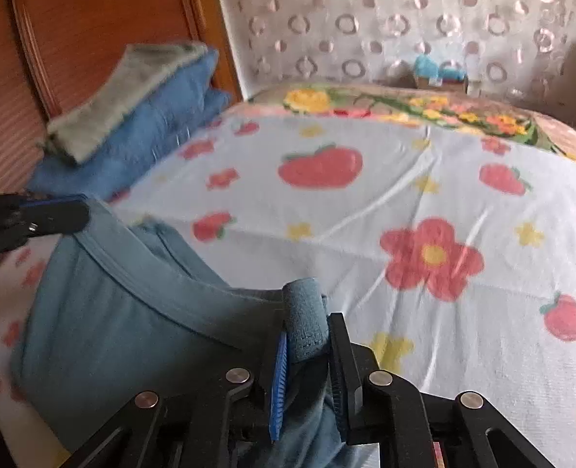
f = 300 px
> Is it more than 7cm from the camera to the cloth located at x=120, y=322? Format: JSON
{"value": true}
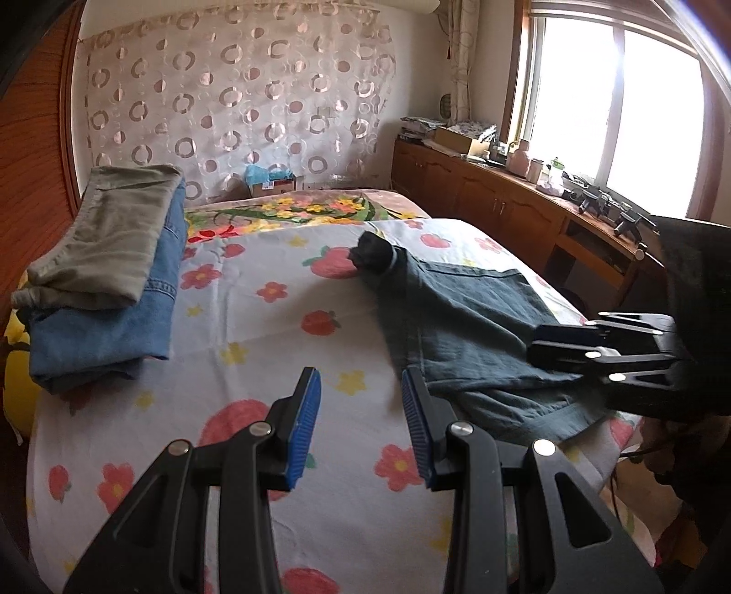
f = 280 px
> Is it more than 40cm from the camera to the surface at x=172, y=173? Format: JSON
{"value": false}
